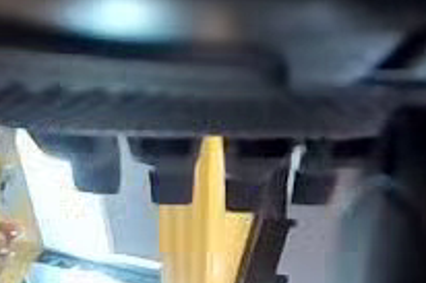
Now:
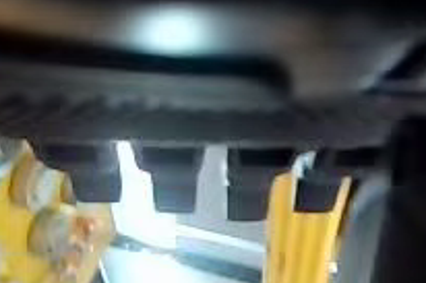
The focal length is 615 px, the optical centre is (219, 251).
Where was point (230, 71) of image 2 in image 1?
on the gripper
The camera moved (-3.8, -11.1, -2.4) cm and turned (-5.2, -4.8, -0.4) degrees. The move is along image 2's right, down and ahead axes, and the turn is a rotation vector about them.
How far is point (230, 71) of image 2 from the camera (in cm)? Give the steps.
Match in image 1: it moves with the camera, so can't triangulate
Depth ≈ 5.8 cm
